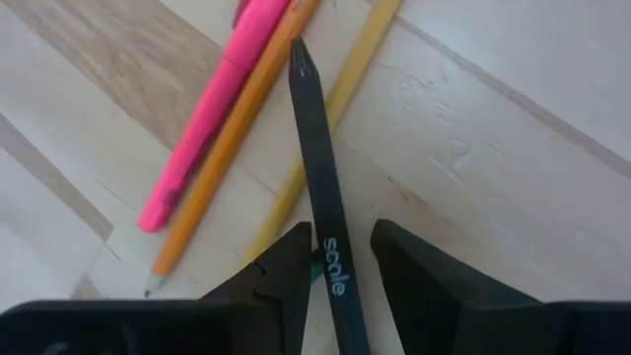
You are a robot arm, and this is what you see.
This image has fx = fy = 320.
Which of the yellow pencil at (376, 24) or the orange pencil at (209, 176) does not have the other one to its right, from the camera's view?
The yellow pencil
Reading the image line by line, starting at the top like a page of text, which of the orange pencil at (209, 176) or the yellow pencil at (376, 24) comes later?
The orange pencil
